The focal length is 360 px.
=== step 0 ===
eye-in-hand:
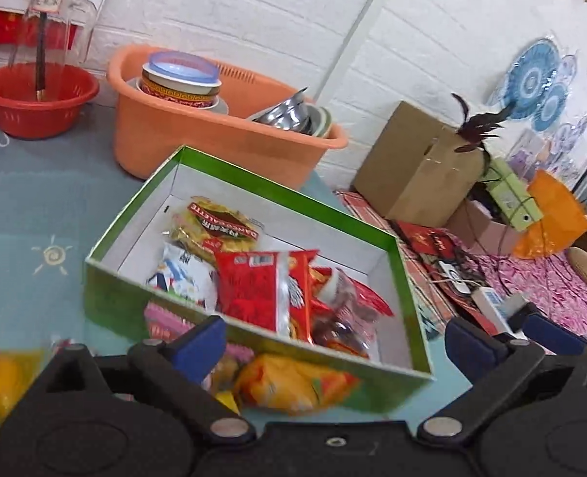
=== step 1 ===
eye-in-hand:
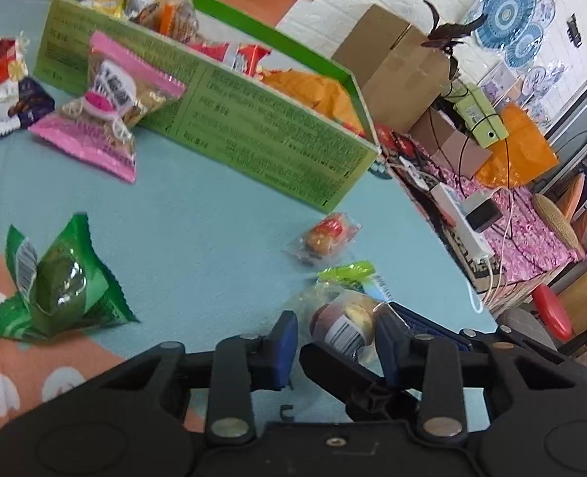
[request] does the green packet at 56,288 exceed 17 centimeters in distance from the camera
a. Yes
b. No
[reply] b.
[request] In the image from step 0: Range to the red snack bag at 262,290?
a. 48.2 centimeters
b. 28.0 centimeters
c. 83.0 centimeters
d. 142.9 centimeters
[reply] b.
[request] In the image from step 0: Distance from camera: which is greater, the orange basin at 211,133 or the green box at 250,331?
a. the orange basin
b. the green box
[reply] a.
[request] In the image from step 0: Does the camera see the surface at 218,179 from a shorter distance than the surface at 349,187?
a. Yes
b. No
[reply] a.
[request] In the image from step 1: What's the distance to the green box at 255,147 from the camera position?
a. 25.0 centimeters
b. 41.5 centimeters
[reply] a.
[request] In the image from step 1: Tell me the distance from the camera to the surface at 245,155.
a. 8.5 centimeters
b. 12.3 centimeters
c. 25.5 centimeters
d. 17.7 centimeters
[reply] c.
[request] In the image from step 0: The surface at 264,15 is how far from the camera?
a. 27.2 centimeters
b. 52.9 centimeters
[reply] b.
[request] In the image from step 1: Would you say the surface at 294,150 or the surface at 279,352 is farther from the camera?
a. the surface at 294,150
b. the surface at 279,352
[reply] a.
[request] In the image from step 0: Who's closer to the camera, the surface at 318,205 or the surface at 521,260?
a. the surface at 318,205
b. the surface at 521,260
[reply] a.
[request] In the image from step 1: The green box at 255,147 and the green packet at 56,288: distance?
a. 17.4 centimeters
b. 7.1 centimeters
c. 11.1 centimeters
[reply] a.
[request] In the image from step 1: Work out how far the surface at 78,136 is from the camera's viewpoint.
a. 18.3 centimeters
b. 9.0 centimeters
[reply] a.
